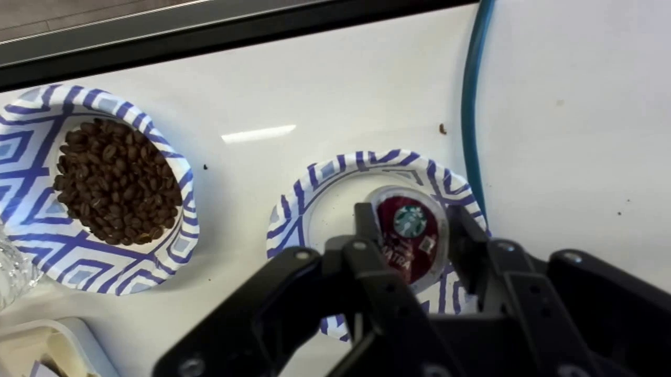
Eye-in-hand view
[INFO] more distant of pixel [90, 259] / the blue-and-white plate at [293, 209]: pixel [90, 259]
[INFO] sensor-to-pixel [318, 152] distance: 27.4 cm
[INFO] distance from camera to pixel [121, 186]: 28.4 cm
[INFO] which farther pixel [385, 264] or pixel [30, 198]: pixel [30, 198]
